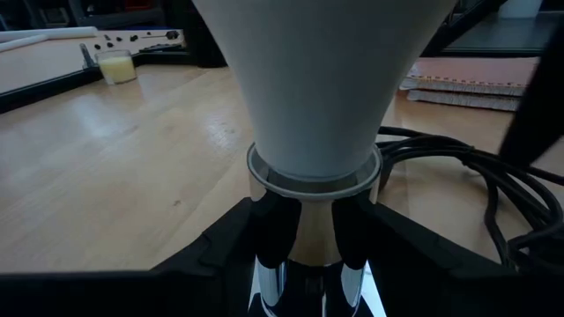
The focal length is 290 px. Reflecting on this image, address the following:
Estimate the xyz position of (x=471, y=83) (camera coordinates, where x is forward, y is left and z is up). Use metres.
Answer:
(0.294, -0.194, 0.081)

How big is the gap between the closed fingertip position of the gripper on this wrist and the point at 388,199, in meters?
0.09

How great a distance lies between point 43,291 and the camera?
1.42 inches

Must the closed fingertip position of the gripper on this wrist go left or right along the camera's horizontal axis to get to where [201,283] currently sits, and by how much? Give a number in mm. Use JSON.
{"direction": "left", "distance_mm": 24}

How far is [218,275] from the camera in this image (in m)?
0.06

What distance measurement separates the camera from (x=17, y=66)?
55.0 cm

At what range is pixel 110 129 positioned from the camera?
288mm

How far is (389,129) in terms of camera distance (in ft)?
0.73

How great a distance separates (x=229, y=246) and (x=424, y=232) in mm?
51

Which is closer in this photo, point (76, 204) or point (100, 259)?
point (100, 259)

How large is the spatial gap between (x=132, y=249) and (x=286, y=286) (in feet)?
0.34

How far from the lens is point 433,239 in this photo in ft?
0.23

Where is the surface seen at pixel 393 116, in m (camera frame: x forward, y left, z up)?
(0.291, -0.111, 0.046)

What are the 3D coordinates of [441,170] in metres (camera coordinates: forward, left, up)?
(0.211, -0.116, -0.007)

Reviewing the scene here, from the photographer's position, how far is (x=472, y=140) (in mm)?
244

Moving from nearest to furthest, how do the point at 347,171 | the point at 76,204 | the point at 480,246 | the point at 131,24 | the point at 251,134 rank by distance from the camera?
1. the point at 347,171
2. the point at 480,246
3. the point at 76,204
4. the point at 251,134
5. the point at 131,24

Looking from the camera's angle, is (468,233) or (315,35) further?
(468,233)

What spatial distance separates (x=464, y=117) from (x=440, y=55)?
0.15 meters

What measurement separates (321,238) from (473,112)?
0.29 meters

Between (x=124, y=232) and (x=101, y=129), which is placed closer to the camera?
(x=124, y=232)

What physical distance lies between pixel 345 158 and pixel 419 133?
0.548 ft

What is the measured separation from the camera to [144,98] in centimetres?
37.0

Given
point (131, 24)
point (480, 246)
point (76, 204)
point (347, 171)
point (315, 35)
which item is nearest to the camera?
point (315, 35)

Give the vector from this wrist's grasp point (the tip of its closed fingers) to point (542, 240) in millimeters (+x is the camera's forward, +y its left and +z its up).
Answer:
(22, -110, -18)

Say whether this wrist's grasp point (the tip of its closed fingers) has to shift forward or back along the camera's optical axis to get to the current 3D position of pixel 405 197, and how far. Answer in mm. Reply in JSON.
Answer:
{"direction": "forward", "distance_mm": 76}

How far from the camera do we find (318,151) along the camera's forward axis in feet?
0.23

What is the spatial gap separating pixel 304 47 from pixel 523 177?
0.611ft
